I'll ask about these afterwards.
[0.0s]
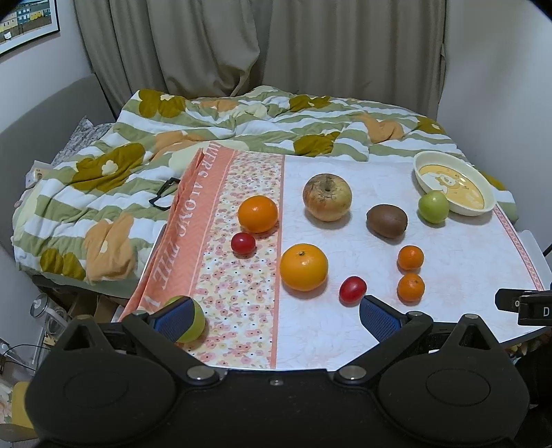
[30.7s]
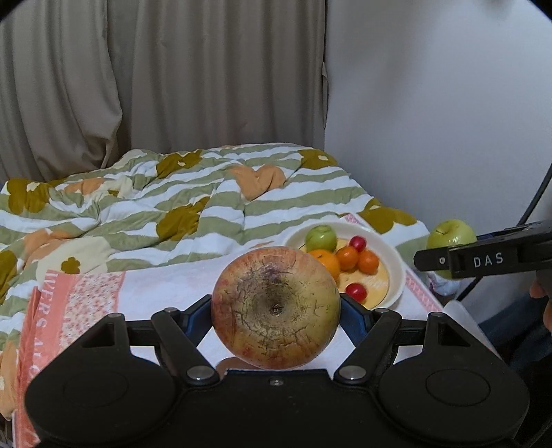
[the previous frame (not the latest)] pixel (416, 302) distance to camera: 293 millimetres
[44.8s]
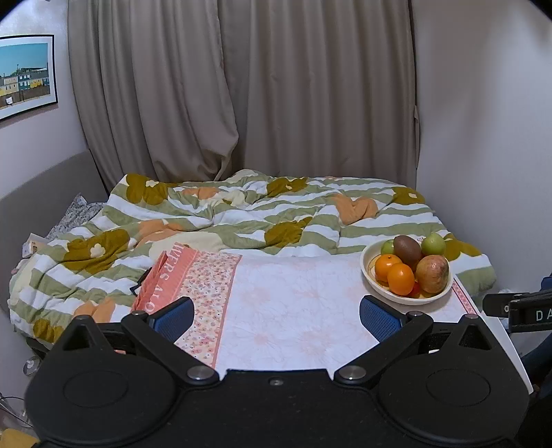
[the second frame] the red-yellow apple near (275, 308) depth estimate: 119 millimetres
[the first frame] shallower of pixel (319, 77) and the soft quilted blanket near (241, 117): The soft quilted blanket near (241, 117)
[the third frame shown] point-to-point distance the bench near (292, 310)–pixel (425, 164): 1320 millimetres
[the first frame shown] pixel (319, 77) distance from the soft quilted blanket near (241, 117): 697 millimetres
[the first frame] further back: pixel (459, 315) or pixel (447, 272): Pixel (447, 272)
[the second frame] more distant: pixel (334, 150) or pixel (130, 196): Pixel (334, 150)
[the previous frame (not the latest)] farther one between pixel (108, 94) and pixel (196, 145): Pixel (196, 145)
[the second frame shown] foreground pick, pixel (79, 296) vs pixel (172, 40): Pixel (79, 296)
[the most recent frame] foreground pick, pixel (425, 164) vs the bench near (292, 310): The bench near (292, 310)
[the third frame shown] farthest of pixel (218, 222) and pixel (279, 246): Pixel (218, 222)
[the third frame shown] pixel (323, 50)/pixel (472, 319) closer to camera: Pixel (472, 319)
